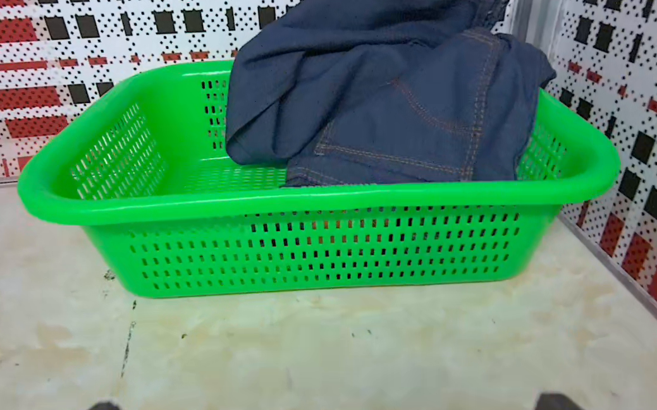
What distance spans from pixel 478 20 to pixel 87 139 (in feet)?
1.275

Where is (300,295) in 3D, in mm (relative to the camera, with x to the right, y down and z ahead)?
(-20, 61, 314)

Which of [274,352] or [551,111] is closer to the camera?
[274,352]

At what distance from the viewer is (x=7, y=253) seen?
0.359m

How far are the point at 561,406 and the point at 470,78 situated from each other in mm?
323

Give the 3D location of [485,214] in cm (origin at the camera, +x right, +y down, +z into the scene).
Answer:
(9.6, 0.5, 26.1)

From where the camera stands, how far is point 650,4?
0.349 metres

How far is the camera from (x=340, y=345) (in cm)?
27.6

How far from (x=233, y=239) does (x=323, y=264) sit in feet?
0.207

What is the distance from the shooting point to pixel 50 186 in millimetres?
257

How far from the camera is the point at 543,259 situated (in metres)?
0.344

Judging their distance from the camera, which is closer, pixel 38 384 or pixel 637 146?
pixel 38 384

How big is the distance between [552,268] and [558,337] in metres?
0.069

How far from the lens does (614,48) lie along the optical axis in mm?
393

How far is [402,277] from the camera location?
0.304 metres

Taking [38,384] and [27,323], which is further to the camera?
[27,323]

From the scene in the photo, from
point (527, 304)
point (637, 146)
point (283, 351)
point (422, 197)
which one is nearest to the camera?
point (422, 197)

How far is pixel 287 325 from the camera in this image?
29.2 cm

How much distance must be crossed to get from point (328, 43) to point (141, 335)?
0.305 meters

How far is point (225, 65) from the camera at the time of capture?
44.6cm

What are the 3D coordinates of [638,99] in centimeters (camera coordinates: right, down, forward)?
(27.1, -8.6, 37.3)

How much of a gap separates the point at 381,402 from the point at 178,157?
1.052 ft

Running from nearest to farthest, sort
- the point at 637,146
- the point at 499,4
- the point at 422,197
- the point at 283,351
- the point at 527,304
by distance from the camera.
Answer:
the point at 422,197
the point at 283,351
the point at 527,304
the point at 637,146
the point at 499,4
